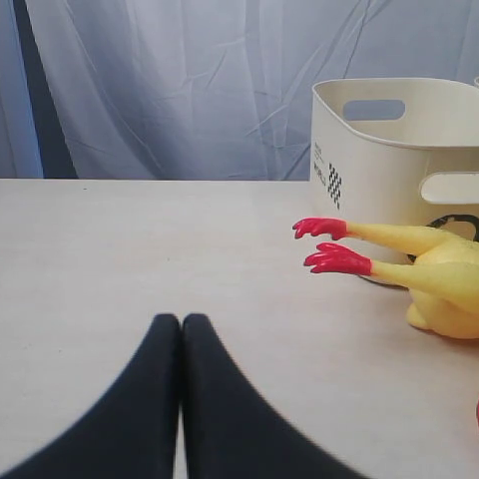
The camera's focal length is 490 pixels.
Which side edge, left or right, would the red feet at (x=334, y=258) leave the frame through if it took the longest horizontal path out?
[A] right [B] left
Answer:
[B]
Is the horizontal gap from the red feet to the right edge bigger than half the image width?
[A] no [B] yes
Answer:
[A]
